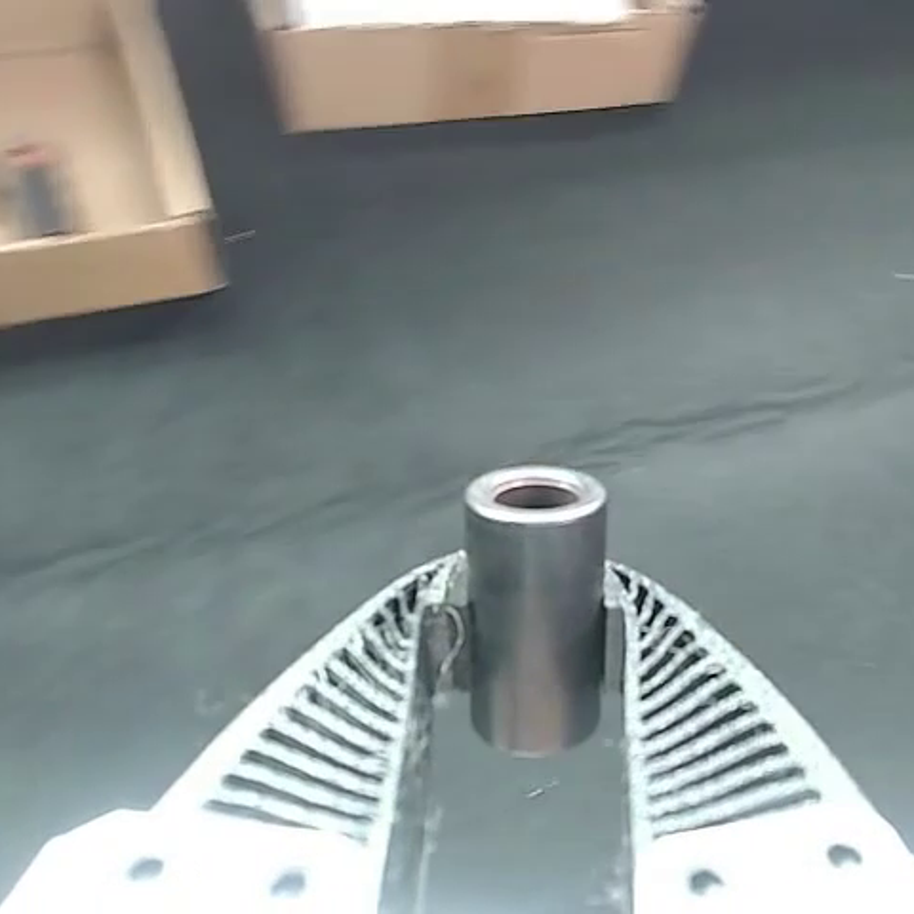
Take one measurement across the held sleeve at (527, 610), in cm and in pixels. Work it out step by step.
Actual size ≈ 1.9 cm
Endpoints: (469, 610), (604, 610)
Size in pixels = 604 − 469 = 135 px
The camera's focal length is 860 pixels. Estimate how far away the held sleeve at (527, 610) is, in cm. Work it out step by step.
Depth = focal length × actual size ÷ size in pixels = 860 × 1.9 ÷ 135 = 12.1 cm
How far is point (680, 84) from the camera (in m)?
0.446
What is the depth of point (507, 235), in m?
0.375
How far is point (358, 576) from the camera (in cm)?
28.9
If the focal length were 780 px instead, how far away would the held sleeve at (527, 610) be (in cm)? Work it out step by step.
Depth = focal length × actual size ÷ size in pixels = 780 × 1.9 ÷ 135 = 11.0 cm
